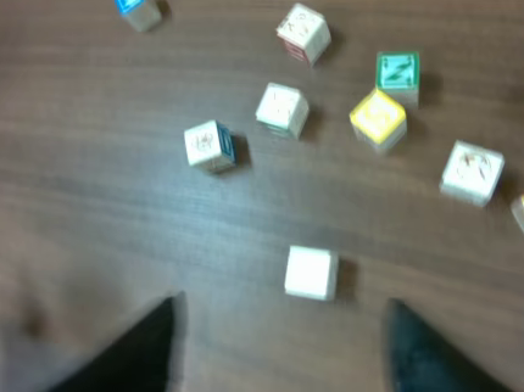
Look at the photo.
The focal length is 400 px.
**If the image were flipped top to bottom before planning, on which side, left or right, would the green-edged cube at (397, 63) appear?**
right

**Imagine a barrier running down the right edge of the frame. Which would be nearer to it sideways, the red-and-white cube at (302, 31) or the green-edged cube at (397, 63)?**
the green-edged cube

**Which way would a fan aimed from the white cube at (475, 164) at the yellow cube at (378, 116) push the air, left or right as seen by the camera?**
left

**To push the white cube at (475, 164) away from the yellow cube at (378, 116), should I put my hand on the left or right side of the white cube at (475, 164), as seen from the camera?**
left

